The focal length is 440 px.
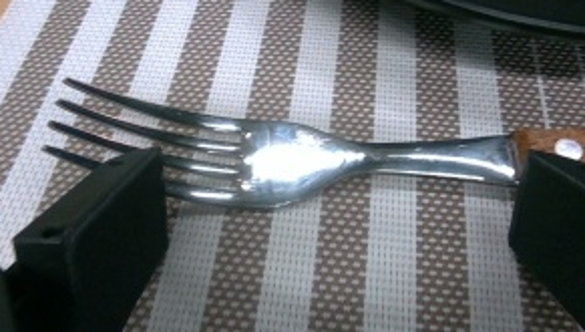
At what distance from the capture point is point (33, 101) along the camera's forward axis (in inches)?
4.74

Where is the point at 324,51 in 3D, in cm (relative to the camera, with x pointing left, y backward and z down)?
(-0.9, -12.7, -3.4)

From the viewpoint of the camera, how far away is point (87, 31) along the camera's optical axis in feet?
0.432

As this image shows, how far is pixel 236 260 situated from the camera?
100 mm

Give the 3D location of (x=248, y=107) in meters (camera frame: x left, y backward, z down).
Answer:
(0.012, -0.119, -0.016)

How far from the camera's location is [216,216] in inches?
4.13

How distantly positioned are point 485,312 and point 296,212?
4.7 centimetres

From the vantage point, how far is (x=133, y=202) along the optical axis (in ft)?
0.247

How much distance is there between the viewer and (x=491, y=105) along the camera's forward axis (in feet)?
0.386

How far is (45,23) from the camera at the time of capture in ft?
0.439

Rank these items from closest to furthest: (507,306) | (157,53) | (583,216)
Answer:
1. (583,216)
2. (507,306)
3. (157,53)

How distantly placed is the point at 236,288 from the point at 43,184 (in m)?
0.056

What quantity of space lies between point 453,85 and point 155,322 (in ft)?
0.317

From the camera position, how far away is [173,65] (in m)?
0.125

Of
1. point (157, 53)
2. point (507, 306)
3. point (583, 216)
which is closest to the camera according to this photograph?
point (583, 216)

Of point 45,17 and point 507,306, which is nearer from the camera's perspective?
point 507,306

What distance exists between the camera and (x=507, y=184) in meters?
0.105

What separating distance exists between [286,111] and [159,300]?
0.056 m

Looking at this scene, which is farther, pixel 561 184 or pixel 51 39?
pixel 51 39

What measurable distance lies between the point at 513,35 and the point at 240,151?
0.089 metres

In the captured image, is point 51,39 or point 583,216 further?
point 51,39

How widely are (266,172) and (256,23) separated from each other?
52 mm

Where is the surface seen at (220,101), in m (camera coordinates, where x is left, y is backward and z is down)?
(0.020, -0.120, -0.018)
